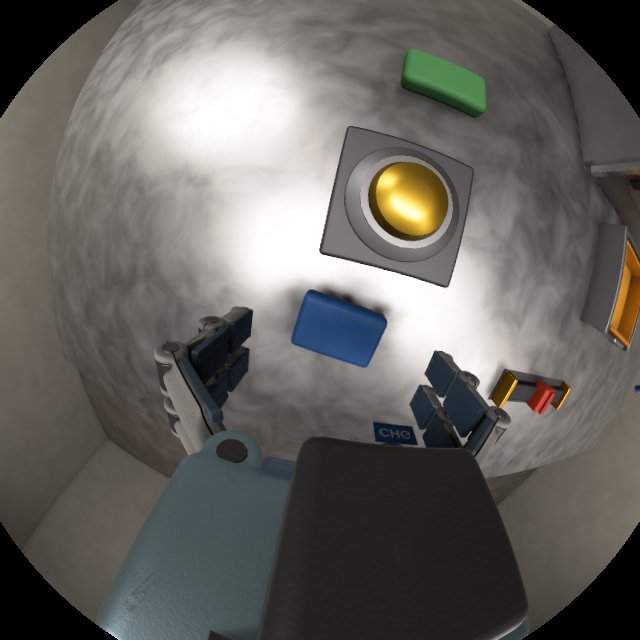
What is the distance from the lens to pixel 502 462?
0.274 metres

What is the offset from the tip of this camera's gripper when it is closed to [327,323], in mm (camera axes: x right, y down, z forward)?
(-6, -25, 40)

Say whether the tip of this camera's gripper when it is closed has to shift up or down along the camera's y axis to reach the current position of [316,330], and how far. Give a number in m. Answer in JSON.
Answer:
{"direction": "up", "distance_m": 0.019}

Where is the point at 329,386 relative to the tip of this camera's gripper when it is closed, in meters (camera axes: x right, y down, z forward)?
(-0.002, 0.042, 0.087)

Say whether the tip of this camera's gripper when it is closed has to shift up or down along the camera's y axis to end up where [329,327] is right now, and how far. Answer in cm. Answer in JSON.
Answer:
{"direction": "up", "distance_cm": 2.2}

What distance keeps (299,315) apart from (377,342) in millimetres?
70

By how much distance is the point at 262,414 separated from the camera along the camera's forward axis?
0.256m

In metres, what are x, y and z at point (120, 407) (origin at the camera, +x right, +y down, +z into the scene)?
(-2.117, 0.929, 1.633)

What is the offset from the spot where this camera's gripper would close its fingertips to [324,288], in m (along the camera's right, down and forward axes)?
(-0.008, -0.056, 0.053)

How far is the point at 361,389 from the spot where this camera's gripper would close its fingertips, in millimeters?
101

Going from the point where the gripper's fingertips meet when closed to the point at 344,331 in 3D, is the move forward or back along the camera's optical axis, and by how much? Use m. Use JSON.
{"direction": "forward", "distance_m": 0.041}

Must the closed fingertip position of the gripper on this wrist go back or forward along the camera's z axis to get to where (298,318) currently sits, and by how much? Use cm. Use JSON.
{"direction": "forward", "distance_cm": 4.2}

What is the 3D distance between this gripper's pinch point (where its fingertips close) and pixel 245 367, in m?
0.063

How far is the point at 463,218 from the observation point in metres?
0.156

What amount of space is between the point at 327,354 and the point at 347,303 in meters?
0.047

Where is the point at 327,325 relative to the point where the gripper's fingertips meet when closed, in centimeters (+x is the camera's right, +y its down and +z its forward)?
(-0.6, -2.4, 4.0)

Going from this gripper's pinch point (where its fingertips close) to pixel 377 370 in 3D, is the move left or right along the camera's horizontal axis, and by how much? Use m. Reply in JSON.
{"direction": "right", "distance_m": 0.046}

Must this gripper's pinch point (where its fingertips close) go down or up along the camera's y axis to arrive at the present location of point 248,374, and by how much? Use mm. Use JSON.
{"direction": "down", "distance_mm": 32}

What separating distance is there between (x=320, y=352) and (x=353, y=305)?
1.94 inches

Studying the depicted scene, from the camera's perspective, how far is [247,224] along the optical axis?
0.185 meters
